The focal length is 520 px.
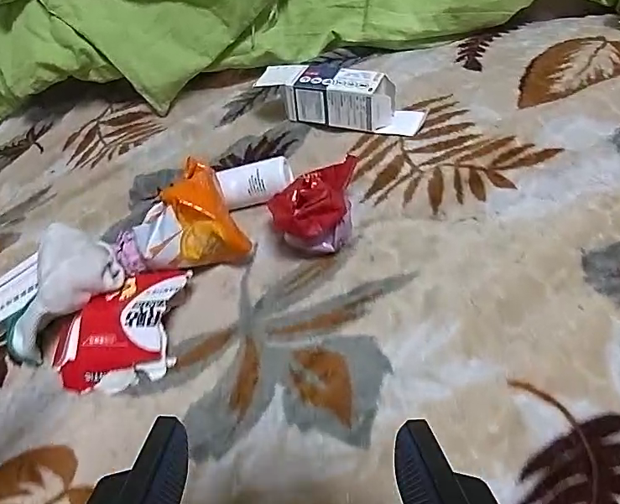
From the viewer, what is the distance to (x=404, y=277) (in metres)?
0.291

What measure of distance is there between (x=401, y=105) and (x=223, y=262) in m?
0.205

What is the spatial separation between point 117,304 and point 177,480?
0.716 ft

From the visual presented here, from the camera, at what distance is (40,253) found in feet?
1.000

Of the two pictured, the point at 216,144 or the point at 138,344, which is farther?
the point at 216,144

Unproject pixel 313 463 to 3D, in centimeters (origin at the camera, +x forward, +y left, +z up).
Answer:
(22.6, -0.2, -9.8)

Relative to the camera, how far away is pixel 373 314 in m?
0.280

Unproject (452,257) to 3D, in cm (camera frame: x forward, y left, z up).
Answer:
(29.1, -8.3, -0.3)

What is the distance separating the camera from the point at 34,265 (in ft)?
1.215

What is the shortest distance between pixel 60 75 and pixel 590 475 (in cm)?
61.7

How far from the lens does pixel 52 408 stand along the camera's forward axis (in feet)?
0.947

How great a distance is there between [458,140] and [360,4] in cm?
23.6

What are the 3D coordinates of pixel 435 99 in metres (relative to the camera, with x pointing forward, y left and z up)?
(0.416, -0.106, 0.130)

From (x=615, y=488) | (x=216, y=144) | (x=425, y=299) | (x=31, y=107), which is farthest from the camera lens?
(x=31, y=107)

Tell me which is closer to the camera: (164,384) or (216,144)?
(164,384)

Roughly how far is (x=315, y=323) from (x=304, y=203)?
7.1 cm

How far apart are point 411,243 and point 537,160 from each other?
115mm

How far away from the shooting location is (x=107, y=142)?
1.665 ft

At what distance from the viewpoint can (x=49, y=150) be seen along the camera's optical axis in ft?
1.784

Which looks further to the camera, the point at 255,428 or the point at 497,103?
the point at 497,103

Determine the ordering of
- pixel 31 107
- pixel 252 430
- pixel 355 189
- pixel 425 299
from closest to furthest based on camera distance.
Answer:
pixel 252 430 → pixel 425 299 → pixel 355 189 → pixel 31 107

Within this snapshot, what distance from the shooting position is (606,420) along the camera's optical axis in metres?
0.197

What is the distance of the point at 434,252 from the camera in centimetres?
29.9
